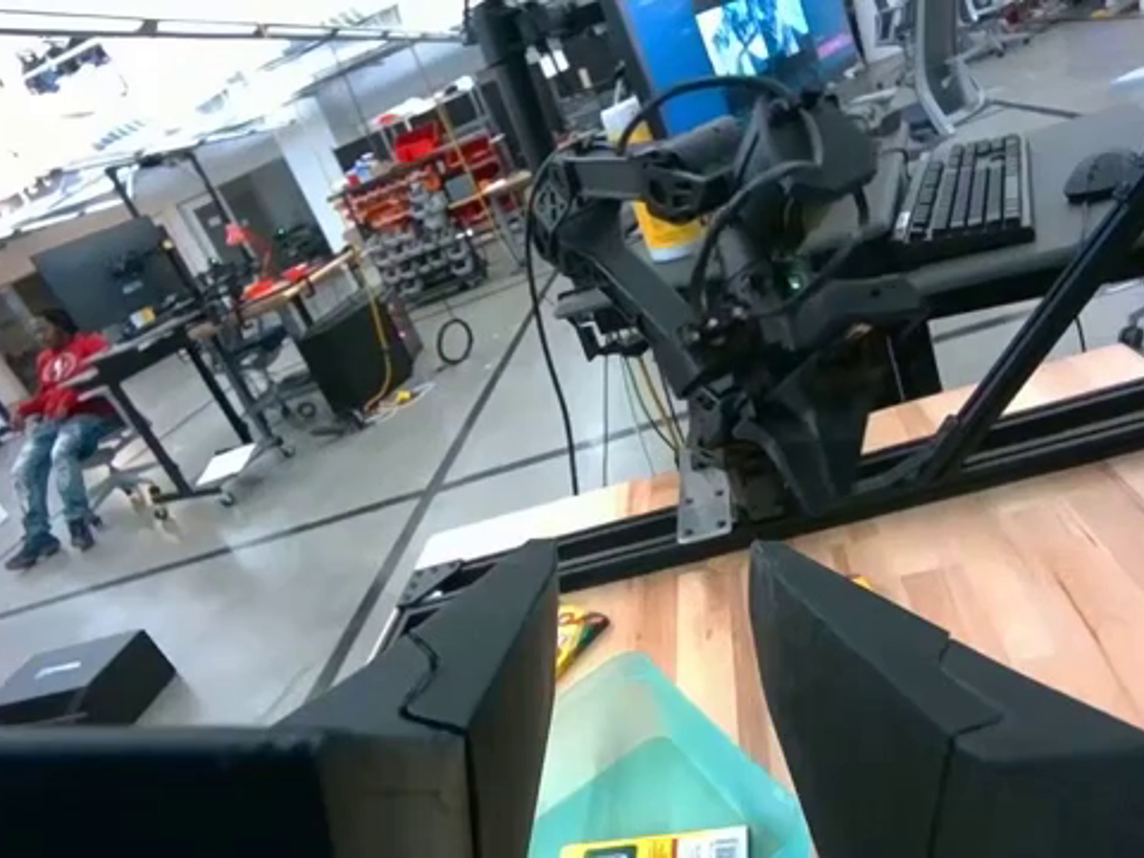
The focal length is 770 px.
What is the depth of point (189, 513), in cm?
411.6
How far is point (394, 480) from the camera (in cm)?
347.9
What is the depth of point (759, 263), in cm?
47.6
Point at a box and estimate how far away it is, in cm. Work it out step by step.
Pixel: (86, 682)
Endpoints: (7, 680), (172, 677)
Size in the image = √((172 − 7)² + (680 − 677)²) = 165 px
True size ≈ 54.9 cm
Distance = focal length × true size ÷ size in the image = 770 × 54.9 ÷ 165 = 256.2 cm
